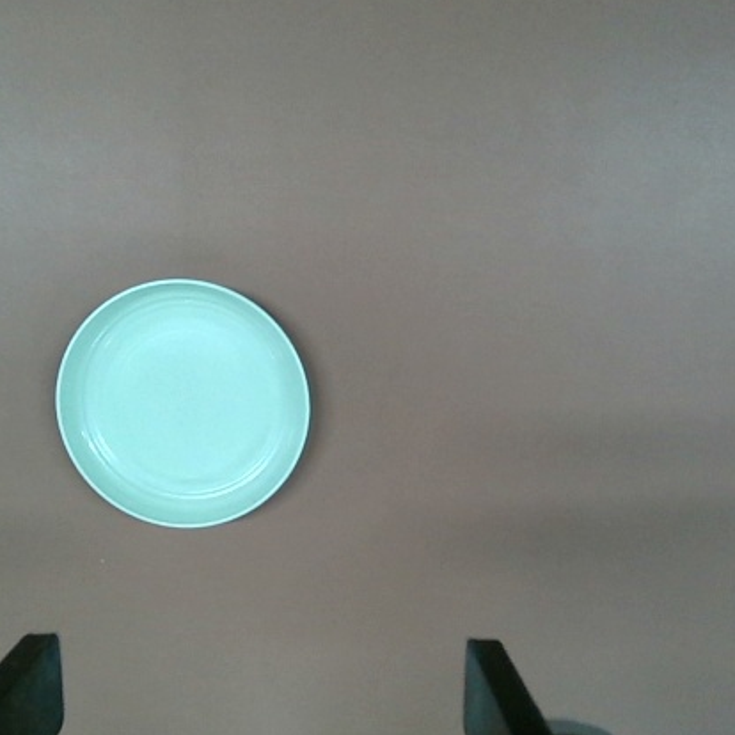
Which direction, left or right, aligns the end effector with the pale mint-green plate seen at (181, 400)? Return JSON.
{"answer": "left"}
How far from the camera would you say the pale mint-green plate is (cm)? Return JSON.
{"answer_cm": 55.7}
